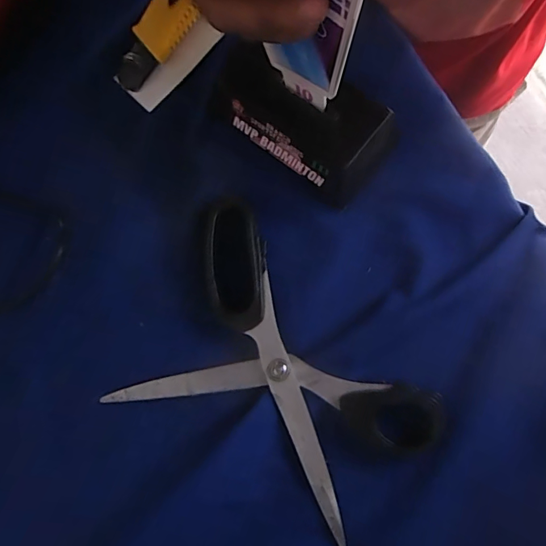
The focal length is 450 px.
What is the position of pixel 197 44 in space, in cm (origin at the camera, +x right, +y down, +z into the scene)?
(-5.2, -16.7, 32.8)

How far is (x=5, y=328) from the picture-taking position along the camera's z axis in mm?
316

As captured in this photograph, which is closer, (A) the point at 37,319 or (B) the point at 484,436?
(B) the point at 484,436

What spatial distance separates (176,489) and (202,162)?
207 mm

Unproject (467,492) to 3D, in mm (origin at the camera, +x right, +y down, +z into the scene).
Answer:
(117, 130, 257)

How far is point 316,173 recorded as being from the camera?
0.291 m

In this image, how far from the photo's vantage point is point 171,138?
32.5cm

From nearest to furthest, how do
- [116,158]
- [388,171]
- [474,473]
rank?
1. [474,473]
2. [388,171]
3. [116,158]

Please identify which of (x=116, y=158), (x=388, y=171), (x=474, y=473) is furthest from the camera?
(x=116, y=158)

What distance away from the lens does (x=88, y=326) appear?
12.35 inches

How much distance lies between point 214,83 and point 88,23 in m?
0.101

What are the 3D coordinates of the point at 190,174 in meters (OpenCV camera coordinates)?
(-0.055, -0.069, 0.318)

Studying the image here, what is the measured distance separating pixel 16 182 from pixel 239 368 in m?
0.204

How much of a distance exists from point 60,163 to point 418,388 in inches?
11.36

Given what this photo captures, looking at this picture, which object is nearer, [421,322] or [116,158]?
[421,322]

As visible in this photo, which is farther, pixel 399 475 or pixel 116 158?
pixel 116 158

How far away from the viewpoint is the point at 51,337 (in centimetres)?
31.4

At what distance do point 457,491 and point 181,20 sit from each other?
1.187 feet

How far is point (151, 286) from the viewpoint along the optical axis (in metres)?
0.311

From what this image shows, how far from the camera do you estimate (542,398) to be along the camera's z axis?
0.860 feet

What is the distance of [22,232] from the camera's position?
33.0cm

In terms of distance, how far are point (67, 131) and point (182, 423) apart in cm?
21.9

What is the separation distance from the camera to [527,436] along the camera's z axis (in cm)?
25.8
